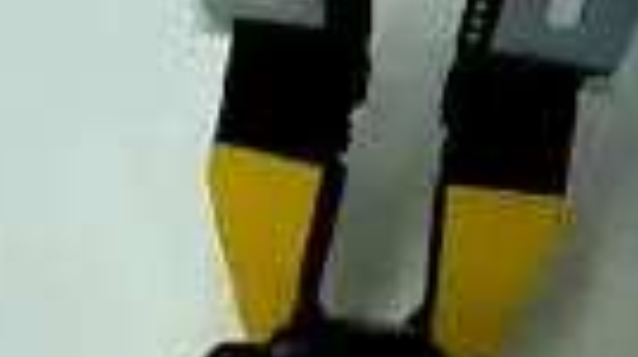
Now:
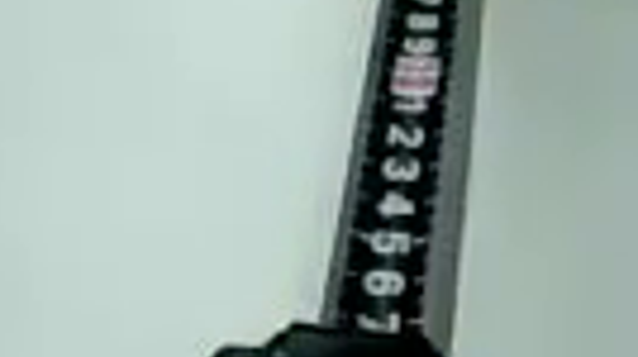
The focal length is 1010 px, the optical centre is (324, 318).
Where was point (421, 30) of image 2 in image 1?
moved
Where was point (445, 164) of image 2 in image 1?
moved
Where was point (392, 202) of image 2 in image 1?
moved
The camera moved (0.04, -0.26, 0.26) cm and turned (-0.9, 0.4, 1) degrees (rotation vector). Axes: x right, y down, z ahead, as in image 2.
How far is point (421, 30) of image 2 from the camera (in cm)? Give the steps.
Match in image 1: it moved, so can't triangulate
Depth ≈ 25.9 cm
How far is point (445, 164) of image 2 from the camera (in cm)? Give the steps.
Match in image 1: it moved, so can't triangulate
Depth ≈ 23.6 cm
